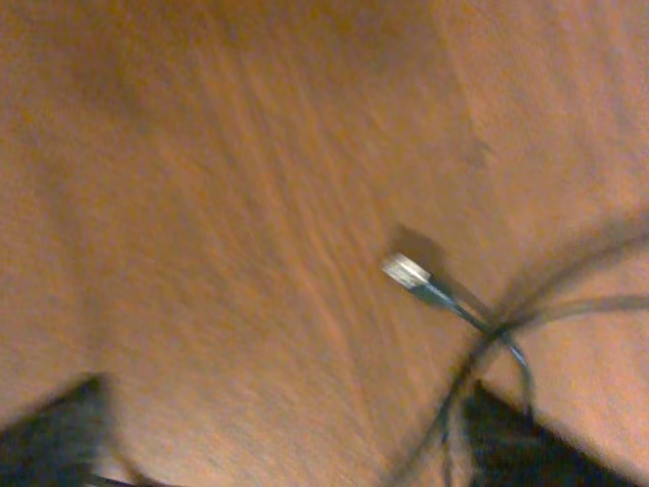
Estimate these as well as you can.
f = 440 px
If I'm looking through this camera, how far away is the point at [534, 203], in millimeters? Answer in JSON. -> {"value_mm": 224}
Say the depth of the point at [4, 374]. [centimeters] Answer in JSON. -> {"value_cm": 14.4}
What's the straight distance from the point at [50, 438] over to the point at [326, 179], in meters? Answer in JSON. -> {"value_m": 0.139}
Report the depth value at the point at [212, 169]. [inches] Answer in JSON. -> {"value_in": 6.6}
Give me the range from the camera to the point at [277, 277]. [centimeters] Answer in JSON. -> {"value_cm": 17.8}
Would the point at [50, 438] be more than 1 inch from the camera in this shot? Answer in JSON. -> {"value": true}
